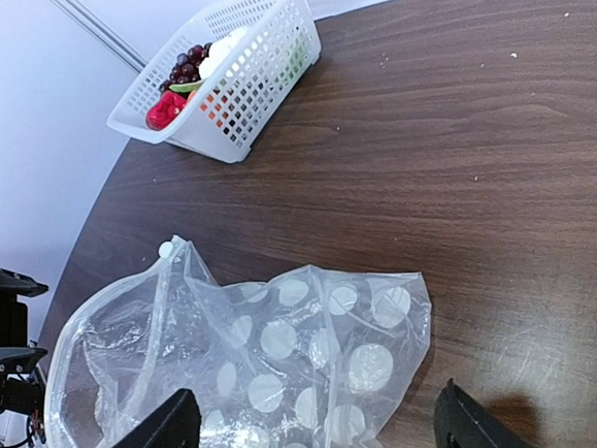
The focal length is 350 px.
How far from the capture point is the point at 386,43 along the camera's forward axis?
35.0 cm

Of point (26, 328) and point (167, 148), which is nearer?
point (26, 328)

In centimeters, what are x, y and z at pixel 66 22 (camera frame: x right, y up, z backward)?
(-57.0, 48.7, -62.3)

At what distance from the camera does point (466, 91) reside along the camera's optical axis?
25.6cm

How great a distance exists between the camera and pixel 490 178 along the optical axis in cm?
21.2

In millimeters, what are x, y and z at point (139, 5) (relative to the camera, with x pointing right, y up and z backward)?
(-346, 466, -598)

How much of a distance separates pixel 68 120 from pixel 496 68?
0.833 meters

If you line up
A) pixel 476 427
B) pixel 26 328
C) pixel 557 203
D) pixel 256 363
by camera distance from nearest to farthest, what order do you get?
pixel 476 427
pixel 557 203
pixel 256 363
pixel 26 328

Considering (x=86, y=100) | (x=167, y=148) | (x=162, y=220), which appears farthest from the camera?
(x=86, y=100)

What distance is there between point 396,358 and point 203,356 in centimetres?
13.7

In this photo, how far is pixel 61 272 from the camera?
68.2 centimetres

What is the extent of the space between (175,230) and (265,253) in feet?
0.536

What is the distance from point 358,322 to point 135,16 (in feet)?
2.581

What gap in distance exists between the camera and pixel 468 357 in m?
0.171

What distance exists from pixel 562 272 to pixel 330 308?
14.9cm

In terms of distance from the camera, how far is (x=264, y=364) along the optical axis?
230mm

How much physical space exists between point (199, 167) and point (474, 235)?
357mm

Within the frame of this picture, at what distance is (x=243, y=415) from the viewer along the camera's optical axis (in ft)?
0.703

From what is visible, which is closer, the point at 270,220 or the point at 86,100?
the point at 270,220

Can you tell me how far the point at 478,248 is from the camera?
197mm

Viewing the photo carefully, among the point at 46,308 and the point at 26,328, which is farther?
the point at 46,308

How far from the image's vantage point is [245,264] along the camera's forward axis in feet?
1.019

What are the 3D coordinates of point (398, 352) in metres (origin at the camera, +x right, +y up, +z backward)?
(0.060, -0.077, -0.195)
